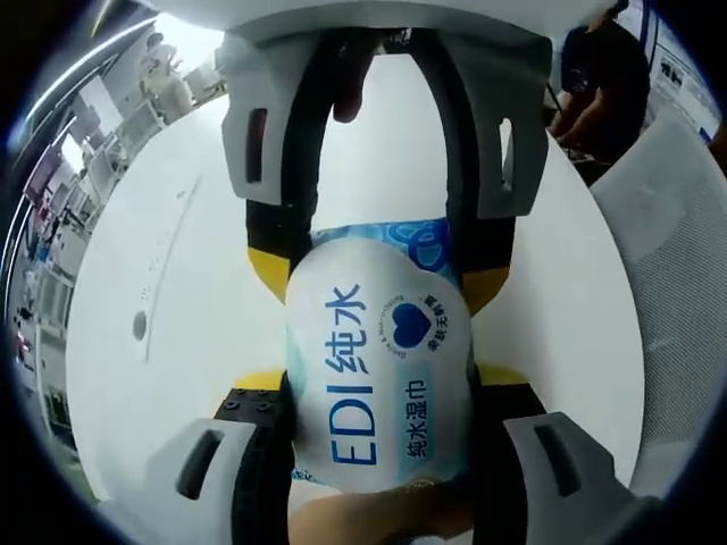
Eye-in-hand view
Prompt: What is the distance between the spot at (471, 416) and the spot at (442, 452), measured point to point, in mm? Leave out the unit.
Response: 18

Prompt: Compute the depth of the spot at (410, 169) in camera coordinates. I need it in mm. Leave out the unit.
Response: 237

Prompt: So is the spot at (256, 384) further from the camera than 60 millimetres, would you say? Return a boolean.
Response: True

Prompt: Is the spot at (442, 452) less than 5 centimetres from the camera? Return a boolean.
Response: False

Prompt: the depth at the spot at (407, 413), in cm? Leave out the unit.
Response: 7.1

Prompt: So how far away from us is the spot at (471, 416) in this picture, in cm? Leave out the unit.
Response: 7.2

